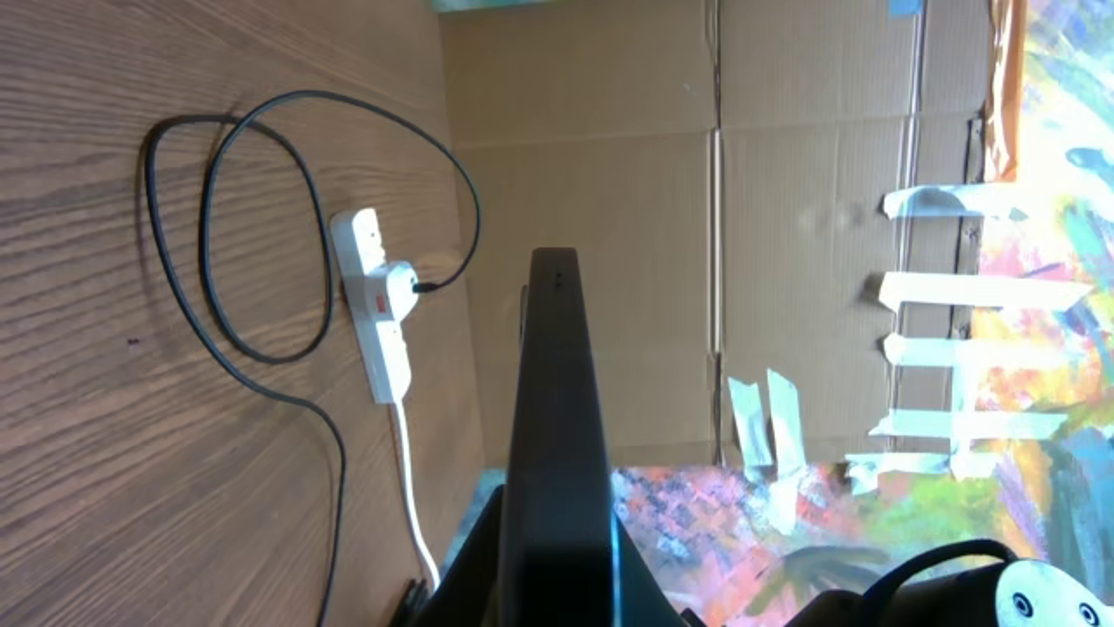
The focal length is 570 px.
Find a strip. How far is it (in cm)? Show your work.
Pixel: (926, 201)
Edge pixels: (883, 202), (1020, 202)
Size in pixels = 1020 - 883 = 137 px
Physical size ~ 21.4 cm
Distance from the camera = focal length * physical size / size in pixels = 570 * 21.4 / 137 = 89.0 cm
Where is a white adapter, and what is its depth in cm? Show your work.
Pixel: (380, 279)
Edge pixels: (352, 312), (416, 296)
Size in pixels = sqrt((416 - 352)**2 + (312 - 296)**2) = 66 px
Physical size ~ 6.4 cm
Distance from the camera = focal length * physical size / size in pixels = 570 * 6.4 / 66 = 55.3 cm
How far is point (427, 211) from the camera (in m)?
0.799
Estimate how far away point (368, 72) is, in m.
0.625
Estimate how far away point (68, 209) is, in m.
0.272
